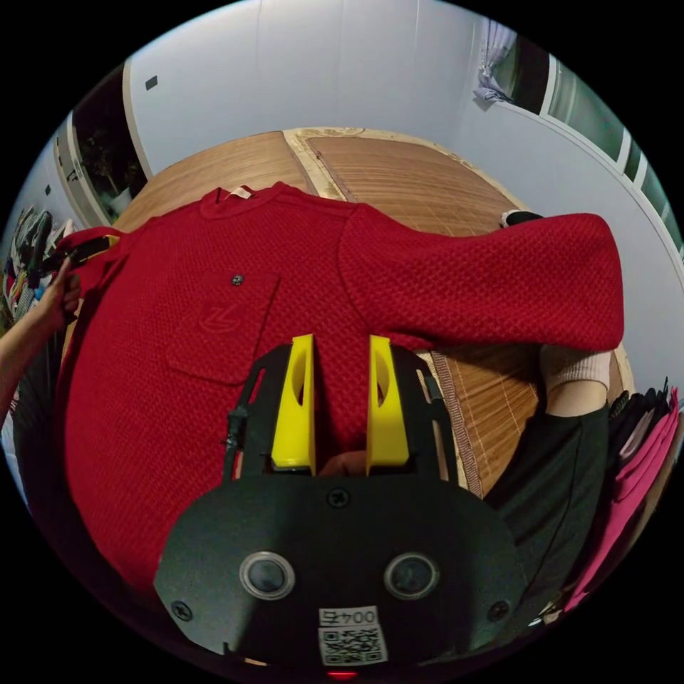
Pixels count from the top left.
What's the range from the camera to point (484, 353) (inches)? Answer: 7.8in
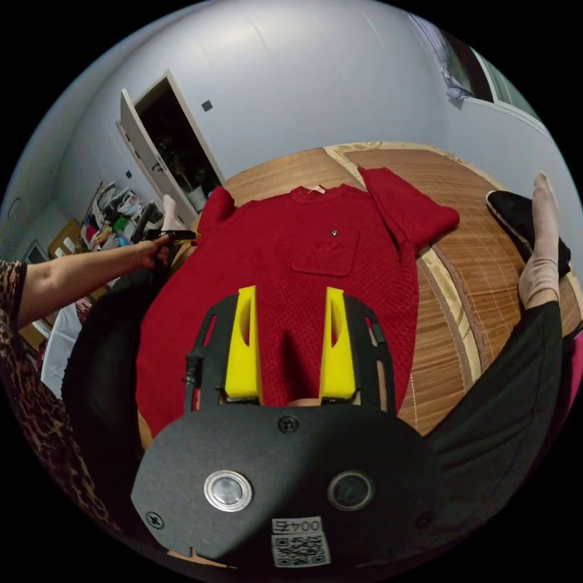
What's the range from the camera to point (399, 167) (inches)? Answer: 20.4in
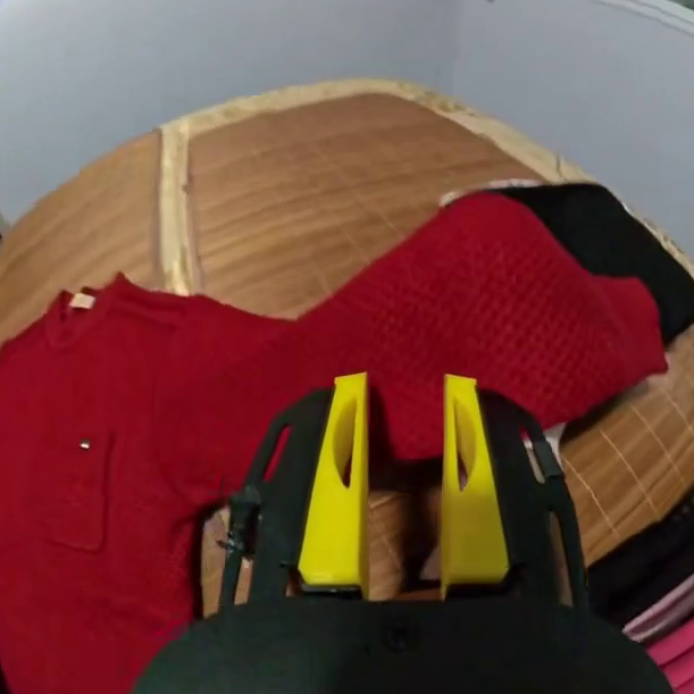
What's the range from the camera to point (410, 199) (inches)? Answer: 19.3in
